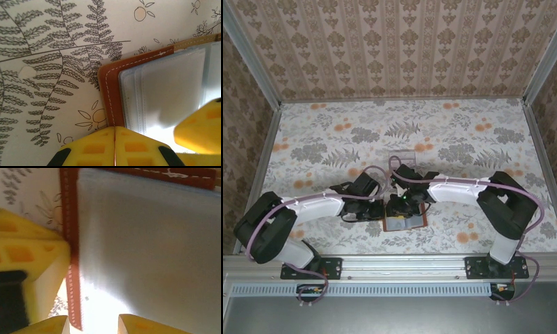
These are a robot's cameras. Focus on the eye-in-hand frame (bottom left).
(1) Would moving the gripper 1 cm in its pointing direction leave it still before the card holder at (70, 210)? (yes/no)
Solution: yes
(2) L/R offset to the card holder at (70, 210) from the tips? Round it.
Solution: 0.01 m to the left
